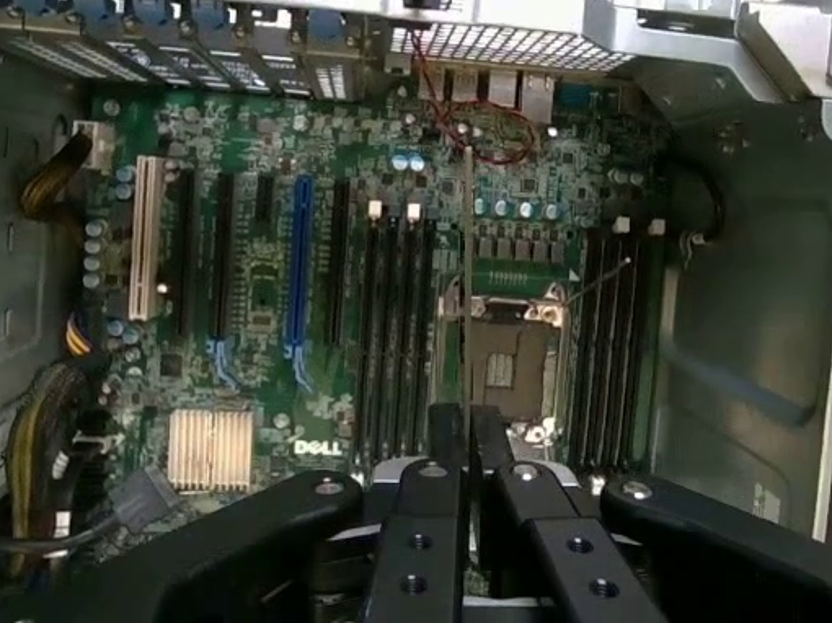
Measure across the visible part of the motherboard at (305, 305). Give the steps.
Actual size ≈ 31.3 cm
Endpoints: (87, 308), (653, 302)
Apparent size = √((653 - 87)² + (308 - 302)²) = 566 px
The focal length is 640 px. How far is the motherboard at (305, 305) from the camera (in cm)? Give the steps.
Distance = focal length · actual size / apparent size = 640 · 31.3 / 566 = 35.4 cm
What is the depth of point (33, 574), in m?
0.311
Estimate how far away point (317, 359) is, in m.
0.354
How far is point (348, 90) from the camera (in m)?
0.318
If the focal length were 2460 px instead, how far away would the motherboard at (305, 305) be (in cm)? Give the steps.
Distance = focal length · actual size / apparent size = 2460 · 31.3 / 566 = 136.0 cm
